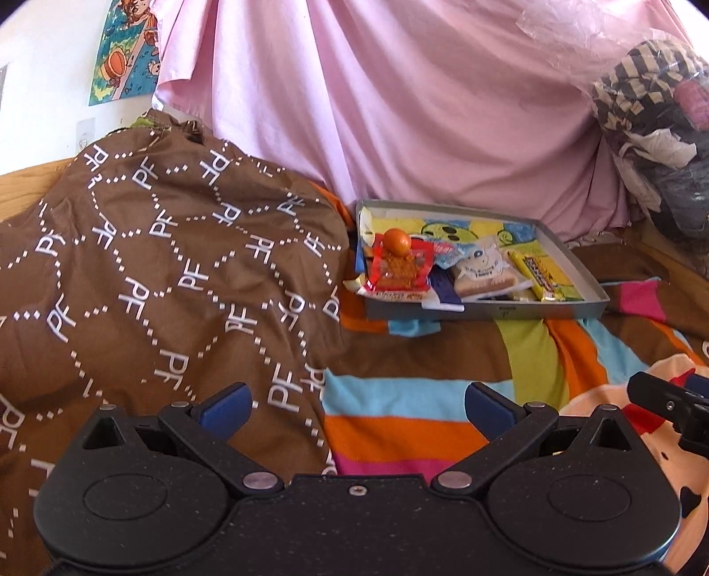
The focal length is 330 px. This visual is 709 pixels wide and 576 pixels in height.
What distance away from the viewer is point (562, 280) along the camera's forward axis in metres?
0.455

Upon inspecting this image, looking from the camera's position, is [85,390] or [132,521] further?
[85,390]

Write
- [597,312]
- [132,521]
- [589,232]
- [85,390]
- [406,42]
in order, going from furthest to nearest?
[589,232]
[406,42]
[597,312]
[85,390]
[132,521]

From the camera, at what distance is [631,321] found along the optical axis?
14.22 inches

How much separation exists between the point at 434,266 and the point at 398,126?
0.886 feet

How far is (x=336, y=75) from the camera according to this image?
1.482 ft

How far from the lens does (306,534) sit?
0.046 meters

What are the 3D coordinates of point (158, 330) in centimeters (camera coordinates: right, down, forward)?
(-16.5, 2.1, 23.8)

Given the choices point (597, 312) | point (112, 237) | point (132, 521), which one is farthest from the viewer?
point (597, 312)

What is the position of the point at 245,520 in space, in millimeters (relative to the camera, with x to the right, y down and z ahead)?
(-20, 38, 47)

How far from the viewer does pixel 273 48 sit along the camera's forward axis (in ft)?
1.329

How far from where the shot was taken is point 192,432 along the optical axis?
0.075 meters

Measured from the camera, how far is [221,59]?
39.7cm

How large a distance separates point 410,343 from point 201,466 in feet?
1.047

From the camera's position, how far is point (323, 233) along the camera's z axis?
1.301 feet

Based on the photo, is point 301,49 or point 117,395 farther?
point 301,49

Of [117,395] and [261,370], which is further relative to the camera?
[261,370]

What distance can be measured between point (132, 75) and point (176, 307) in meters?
0.604

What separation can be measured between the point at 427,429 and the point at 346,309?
16.4cm

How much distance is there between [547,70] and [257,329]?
68.6 cm

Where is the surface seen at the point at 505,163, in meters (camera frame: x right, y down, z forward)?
(0.263, -0.252, 0.510)

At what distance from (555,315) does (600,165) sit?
0.452m

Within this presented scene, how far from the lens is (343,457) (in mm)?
239
